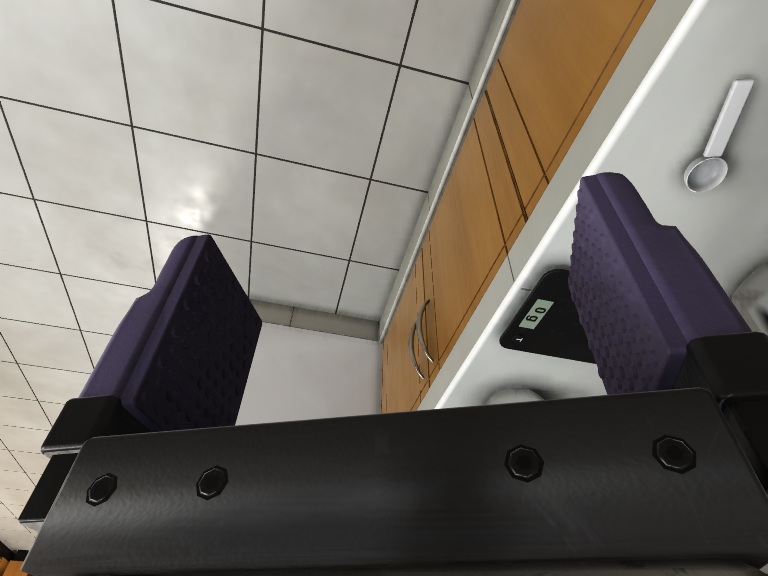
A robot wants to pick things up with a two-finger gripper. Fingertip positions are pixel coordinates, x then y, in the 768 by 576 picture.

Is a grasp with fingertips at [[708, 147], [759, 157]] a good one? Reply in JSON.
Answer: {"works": false, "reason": "finger_hits_object"}

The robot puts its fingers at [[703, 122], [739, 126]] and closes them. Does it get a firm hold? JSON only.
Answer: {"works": true}

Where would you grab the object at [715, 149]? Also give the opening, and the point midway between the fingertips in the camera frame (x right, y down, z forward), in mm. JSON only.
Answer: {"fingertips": [[696, 134], [736, 137]], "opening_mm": 41, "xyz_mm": [338, -155, 472]}

